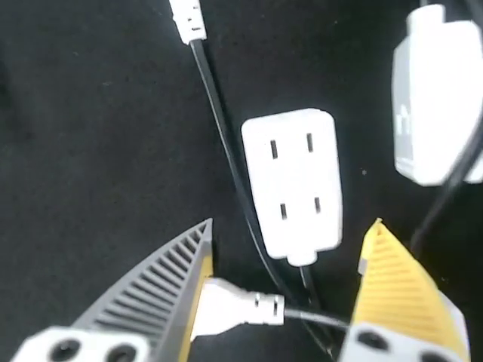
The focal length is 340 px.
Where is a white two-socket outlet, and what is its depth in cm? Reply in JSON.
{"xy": [290, 146], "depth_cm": 12.0}
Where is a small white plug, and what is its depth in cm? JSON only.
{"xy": [227, 307], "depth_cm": 13.1}
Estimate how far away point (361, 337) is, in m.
0.07
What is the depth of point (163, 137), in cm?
14.0
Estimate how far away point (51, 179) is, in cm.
14.2
